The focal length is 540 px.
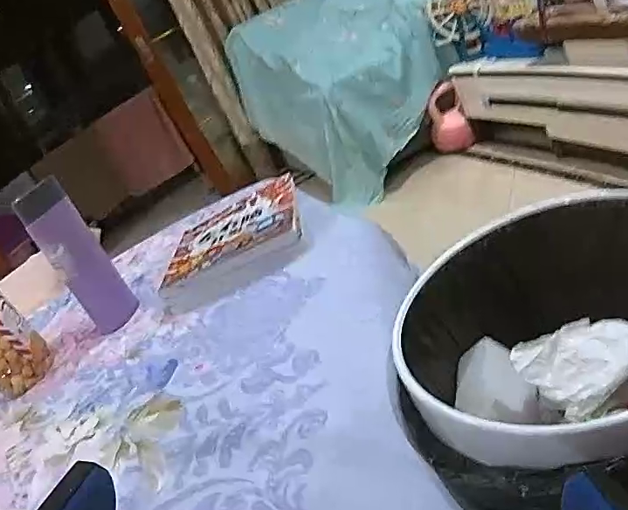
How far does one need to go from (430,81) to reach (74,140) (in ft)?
8.908

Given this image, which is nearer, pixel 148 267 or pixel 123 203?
pixel 148 267

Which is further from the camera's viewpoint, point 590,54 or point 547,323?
point 590,54

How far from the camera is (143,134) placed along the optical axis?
3.698 metres

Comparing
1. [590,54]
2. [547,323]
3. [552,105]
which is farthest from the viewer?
[552,105]

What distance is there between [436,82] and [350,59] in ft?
1.081

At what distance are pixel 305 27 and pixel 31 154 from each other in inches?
89.15

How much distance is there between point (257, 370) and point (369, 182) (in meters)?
1.638

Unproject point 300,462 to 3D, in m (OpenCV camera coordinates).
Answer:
(-0.007, 0.110, 0.271)

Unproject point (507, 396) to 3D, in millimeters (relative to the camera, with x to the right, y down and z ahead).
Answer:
(108, 78, 280)

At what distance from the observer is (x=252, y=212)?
2.050ft

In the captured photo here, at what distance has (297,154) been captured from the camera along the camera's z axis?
7.474ft

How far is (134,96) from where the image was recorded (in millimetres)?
3545

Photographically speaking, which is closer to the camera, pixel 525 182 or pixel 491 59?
pixel 525 182

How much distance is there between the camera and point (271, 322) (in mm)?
427

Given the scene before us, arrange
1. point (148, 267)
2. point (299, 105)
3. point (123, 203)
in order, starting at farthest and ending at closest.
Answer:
point (123, 203)
point (299, 105)
point (148, 267)

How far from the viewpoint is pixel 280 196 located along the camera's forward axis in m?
0.620

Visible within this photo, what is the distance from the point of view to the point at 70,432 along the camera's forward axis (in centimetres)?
42.6

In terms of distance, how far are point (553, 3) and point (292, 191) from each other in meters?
1.256

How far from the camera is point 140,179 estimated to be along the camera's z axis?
12.461 ft

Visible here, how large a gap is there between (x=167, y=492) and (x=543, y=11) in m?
1.456

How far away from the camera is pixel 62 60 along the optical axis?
3.199 metres

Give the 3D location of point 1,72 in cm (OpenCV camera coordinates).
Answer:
(-211.5, -129.4, 306.6)
